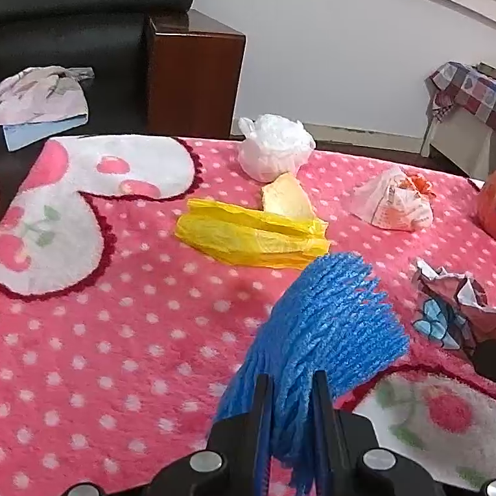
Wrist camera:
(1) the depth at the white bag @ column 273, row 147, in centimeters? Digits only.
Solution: 30.3
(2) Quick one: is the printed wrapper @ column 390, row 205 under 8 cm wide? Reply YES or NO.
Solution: YES
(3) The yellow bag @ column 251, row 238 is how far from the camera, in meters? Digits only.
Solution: 0.245
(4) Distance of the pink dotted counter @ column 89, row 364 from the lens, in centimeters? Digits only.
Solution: 18.1
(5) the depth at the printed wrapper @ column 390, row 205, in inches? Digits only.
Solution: 12.0
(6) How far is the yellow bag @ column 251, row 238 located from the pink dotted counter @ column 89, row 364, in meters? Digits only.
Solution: 0.122
